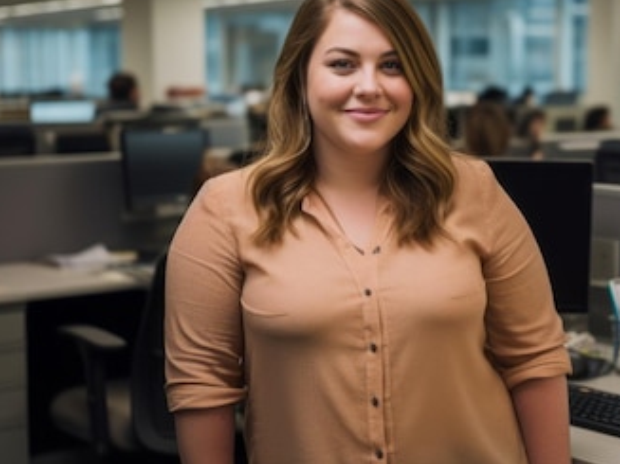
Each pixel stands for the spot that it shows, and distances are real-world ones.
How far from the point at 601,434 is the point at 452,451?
557mm

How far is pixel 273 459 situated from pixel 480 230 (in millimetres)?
413

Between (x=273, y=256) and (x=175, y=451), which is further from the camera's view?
(x=175, y=451)

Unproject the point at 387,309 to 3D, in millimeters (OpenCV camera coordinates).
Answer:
(99, 99, 1518)

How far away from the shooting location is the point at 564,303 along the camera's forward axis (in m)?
2.50

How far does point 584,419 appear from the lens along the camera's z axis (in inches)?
80.9

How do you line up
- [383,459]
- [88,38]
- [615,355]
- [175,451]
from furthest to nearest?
1. [88,38]
2. [175,451]
3. [615,355]
4. [383,459]

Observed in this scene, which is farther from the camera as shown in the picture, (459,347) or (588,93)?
(588,93)

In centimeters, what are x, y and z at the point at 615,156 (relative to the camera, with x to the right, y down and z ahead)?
(103, -26, 395)

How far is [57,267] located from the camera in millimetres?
3824

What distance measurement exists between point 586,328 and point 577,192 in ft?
1.37

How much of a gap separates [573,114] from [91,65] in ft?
53.6

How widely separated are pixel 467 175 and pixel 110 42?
22627 mm

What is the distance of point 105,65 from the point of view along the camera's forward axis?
23.8m

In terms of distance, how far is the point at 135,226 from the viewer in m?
4.23

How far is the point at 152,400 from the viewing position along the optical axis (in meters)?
3.01

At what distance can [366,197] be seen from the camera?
1627 millimetres

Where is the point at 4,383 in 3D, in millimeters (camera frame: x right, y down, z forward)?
(-811, 404, 3242)

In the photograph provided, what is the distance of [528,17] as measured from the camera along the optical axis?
16069 millimetres

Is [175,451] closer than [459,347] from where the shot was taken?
No

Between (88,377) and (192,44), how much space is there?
25.7 feet

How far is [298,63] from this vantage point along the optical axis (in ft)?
5.28

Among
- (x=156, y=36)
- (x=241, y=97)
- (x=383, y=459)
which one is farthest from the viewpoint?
(x=241, y=97)
